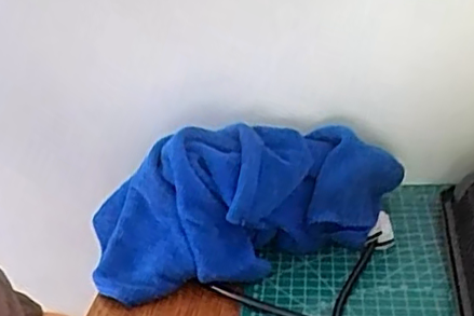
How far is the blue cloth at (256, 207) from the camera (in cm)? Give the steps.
Edges: (94, 229), (403, 169)
True size: about 23.1 cm
Apparent size = sqrt((403 - 94)^2 + (229 - 169)^2) = 315 px
Focal length: about 660 px
Distance = focal length * true size / apparent size = 660 * 23.1 / 315 = 48.4 cm
